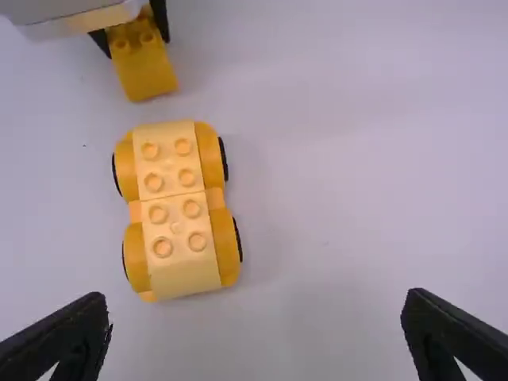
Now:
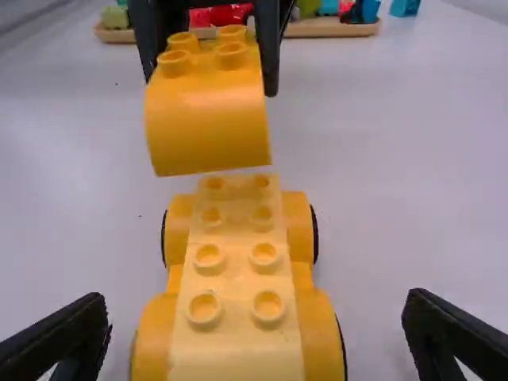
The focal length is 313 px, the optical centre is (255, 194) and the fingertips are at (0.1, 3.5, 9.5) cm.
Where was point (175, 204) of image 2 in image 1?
[119, 150]
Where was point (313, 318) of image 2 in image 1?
[221, 226]
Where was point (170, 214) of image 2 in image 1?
[117, 158]
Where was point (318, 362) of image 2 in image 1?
[225, 253]
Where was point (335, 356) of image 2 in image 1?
[233, 246]
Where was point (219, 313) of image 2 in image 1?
[170, 249]
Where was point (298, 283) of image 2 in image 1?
[214, 208]
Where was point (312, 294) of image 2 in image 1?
[222, 210]
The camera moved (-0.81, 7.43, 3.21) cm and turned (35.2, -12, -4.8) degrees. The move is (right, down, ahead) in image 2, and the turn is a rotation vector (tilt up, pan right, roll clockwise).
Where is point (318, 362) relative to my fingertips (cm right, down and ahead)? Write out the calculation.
Match in image 1: (225, 253)
Lens distortion: small
With the camera's turn undone = (225, 253) rotated by (-35.2, 12, 4.8) degrees = (277, 516)
Parallax in y = 516 − 362 = 154 px
Pixels from centre = 516 − 194 = 322 px
Depth = (focal length × move down − pixels from centre × move ahead) ÷ parallax = (313 × 7.43 − 322 × 3.21) ÷ 154 = (2325.59 − 1033.62) ÷ 154 = 1291.97 ÷ 154 = 8.4 cm
Right of the camera = (x − centre x) × depth ÷ focal length = (318 − 255) × 8.4 ÷ 313 = 1.7 cm
Down from the camera = (y − centre y) × depth ÷ focal length = (362 − 194) × 8.4 ÷ 313 = 4.5 cm
From the fingertips = (right, down, depth) − fingertips = (1.7, 4.5, 8.4) − (0.1, 3.5, 9.5) = (1.6, 1.0, -1.1) cm
Between the fingers? yes
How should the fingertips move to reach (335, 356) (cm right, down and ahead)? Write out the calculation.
Match in image 1: (233, 246)
Lens distortion: small
With the camera's turn undone = (233, 246) rotated by (-35.2, 12, 4.8) degrees = (289, 505)
Parallax in y = 505 − 356 = 149 px
Pixels from centre = 505 − 194 = 311 px
Depth = (focal length × move down − pixels from centre × move ahead) ÷ parallax = (313 × 7.43 − 311 × 3.21) ÷ 149 = (2325.59 − 998.31) ÷ 149 = 1327.28 ÷ 149 = 8.9 cm
Right of the camera = (x − centre x) × depth ÷ focal length = (335 − 255) × 8.9 ÷ 313 = 2.3 cm
Down from the camera = (y − centre y) × depth ÷ focal length = (356 − 194) × 8.9 ÷ 313 = 4.6 cm
From the fingertips = (right, down, depth) − fingertips = (2.3, 4.6, 8.9) − (0.1, 3.5, 9.5) = (2.2, 1.1, -0.6) cm
Between the fingers? maybe
